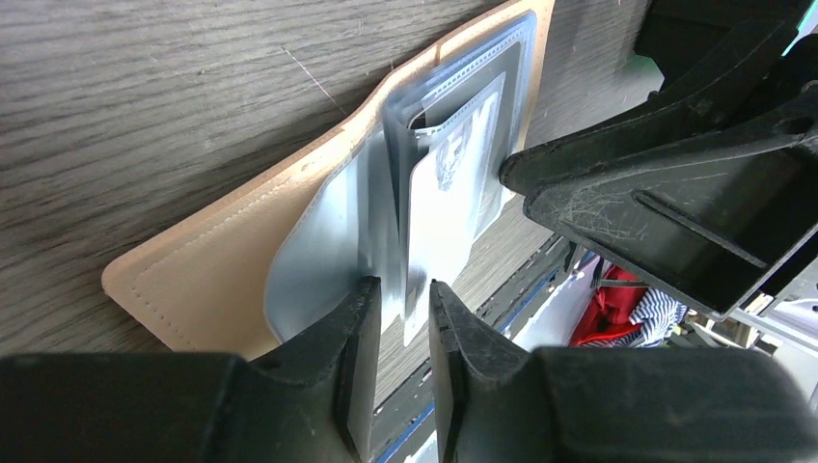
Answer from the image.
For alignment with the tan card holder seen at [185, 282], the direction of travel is left.
